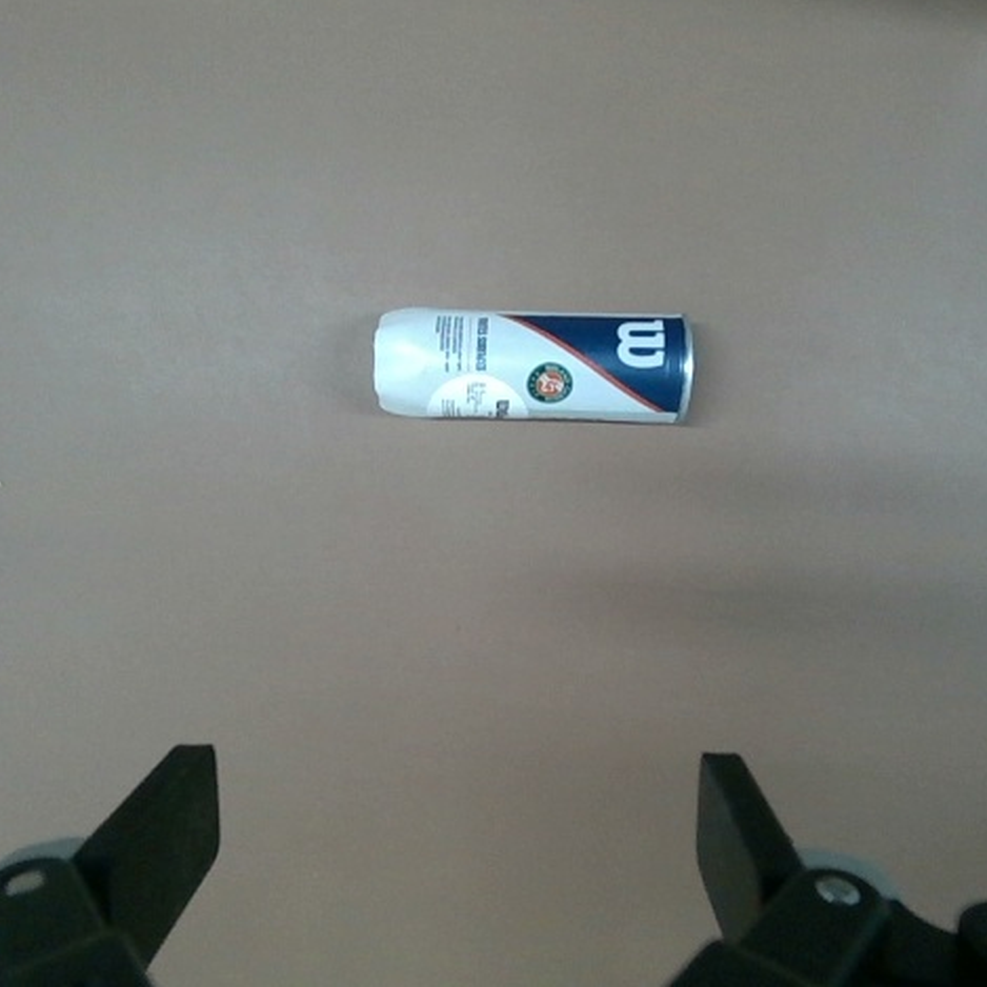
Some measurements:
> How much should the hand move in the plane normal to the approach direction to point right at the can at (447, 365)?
3.3 cm left / 11.2 cm up
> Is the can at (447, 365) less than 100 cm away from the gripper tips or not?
yes
